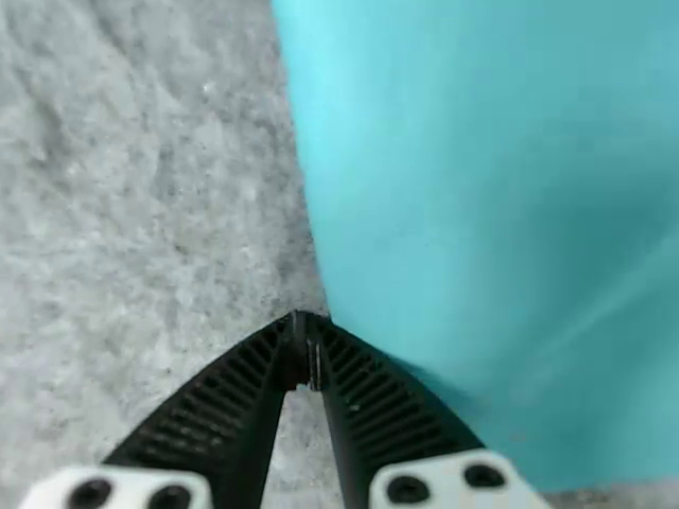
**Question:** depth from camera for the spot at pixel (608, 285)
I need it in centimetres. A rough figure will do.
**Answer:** Roughly 12 centimetres.

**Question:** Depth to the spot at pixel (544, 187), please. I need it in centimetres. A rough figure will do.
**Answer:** Roughly 11 centimetres.

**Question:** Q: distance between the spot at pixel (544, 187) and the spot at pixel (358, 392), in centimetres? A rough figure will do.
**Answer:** Roughly 6 centimetres.

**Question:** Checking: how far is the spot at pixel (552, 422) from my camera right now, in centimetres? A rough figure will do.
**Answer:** Roughly 13 centimetres.

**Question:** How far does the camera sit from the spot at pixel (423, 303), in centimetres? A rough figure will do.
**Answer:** Roughly 12 centimetres.

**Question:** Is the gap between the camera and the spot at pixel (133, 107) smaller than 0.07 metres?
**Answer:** No.

